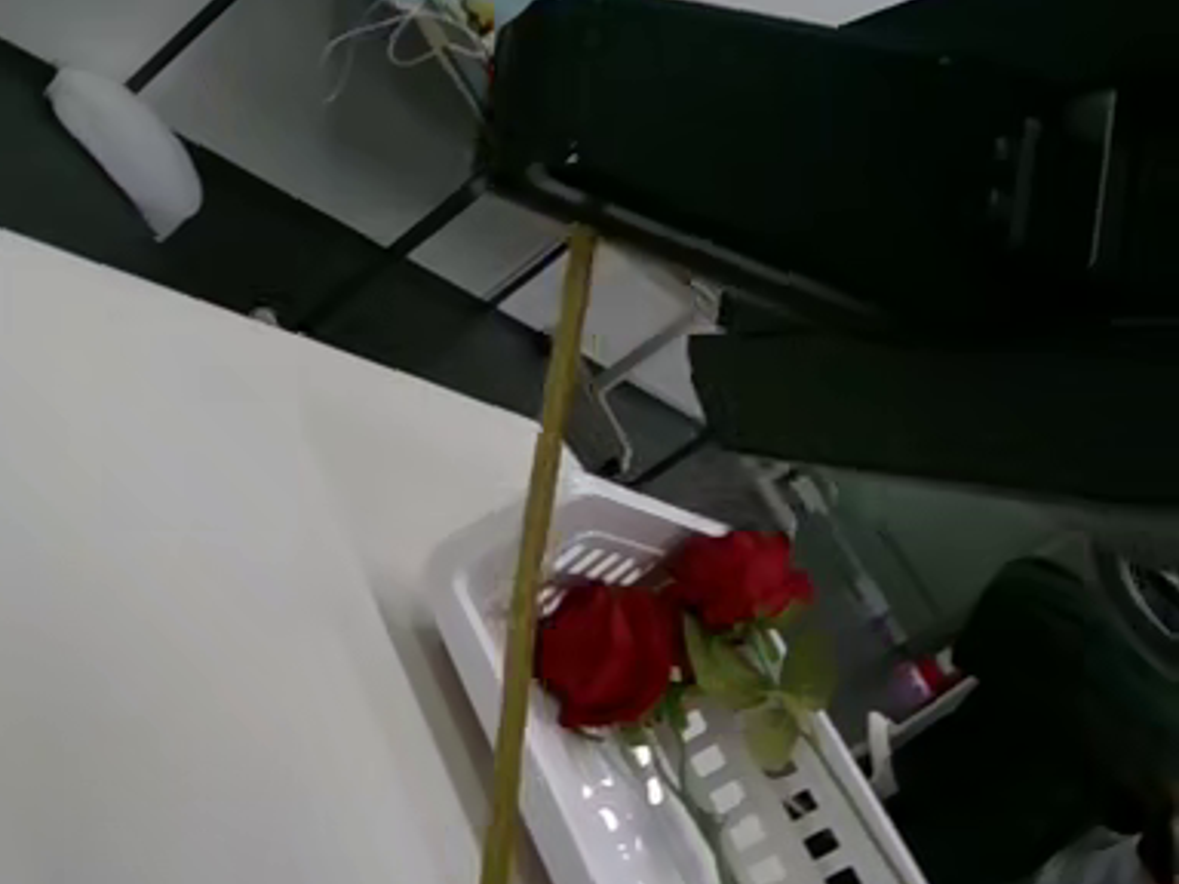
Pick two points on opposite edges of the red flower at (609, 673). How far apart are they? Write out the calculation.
Physical span ≈ 7.8 cm
Edge pixels: (609, 587), (609, 725)
Span in pixels = 725 − 587 = 138 px
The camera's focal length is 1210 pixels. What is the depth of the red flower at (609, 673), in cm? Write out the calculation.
Depth = focal length × physical span / span in pixels = 1210 × 7.8 / 138 = 68.4 cm
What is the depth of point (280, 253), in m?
2.778
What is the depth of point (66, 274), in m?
0.602
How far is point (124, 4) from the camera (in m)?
2.304
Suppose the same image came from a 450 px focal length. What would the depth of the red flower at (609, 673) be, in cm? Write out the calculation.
Depth = focal length × physical span / span in pixels = 450 × 7.8 / 138 = 25.4 cm
